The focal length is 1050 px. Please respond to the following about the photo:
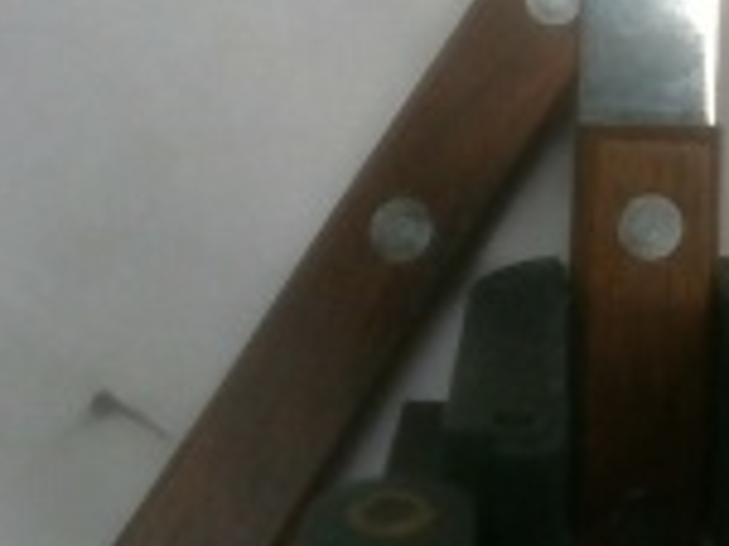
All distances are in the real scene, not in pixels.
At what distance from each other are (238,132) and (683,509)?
0.061 metres

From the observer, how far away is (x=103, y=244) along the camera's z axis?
12.0 centimetres

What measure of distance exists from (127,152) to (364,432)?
4.0cm

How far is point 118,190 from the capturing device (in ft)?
0.390

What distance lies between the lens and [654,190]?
82mm

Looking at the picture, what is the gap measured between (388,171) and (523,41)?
0.018 metres

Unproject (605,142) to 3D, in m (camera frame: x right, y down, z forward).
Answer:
(0.020, -0.011, 0.083)

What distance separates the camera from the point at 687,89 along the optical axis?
82 millimetres

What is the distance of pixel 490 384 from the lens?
0.075m

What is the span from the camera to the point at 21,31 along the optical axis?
12.0 cm

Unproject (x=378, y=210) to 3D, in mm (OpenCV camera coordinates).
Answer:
(2, -6, 103)

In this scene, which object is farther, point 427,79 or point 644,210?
point 427,79

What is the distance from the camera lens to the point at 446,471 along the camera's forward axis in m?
0.070

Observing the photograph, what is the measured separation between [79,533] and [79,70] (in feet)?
0.166

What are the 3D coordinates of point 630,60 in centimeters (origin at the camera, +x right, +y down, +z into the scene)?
(2.2, -1.8, 8.4)

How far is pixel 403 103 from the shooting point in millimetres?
112

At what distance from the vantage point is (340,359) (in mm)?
104
